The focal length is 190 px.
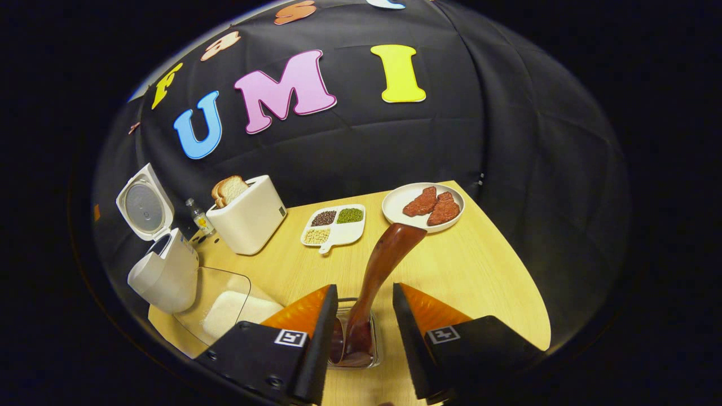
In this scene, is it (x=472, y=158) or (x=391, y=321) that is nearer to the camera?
(x=391, y=321)

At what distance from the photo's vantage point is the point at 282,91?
452mm

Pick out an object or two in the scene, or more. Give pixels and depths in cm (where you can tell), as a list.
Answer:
- chopstick holder (375, 352)
- wooden spoon (383, 265): 13.3 cm

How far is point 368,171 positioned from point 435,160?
0.849 ft

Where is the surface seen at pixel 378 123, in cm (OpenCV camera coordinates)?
(5.4, -31.4, 53.9)

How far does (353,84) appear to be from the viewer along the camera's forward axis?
0.457 m

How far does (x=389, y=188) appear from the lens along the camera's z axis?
67.6 cm

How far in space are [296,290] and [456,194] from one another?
42.5 centimetres

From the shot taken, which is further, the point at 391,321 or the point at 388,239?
the point at 391,321

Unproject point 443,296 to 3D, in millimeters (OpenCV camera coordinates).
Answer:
(120, 150, 216)

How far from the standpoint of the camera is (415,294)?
0.116m

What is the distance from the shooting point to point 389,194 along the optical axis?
0.462m

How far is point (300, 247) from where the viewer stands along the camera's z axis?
403mm

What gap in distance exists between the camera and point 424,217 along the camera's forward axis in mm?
383

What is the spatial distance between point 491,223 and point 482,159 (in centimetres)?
47.0

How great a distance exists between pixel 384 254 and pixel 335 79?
0.607m

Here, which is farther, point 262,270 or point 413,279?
point 262,270

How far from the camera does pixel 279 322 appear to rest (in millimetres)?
79
